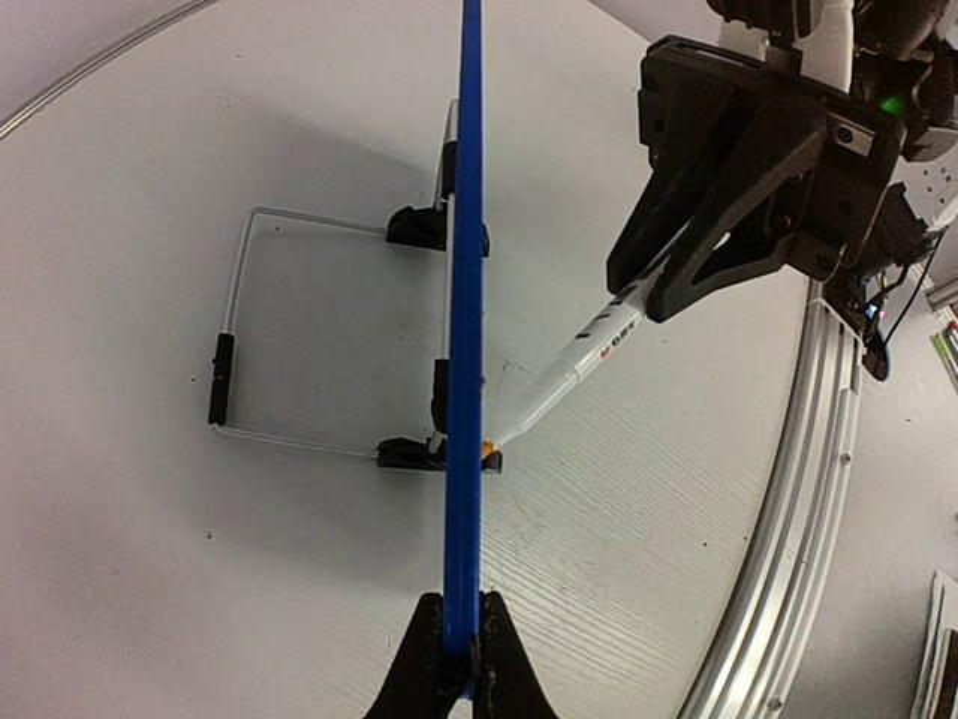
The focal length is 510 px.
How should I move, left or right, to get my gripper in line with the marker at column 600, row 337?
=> right
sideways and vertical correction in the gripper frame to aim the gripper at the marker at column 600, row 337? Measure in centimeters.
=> right 3.6cm, then up 3.1cm
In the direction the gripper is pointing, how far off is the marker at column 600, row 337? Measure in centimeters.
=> roughly 6.3cm
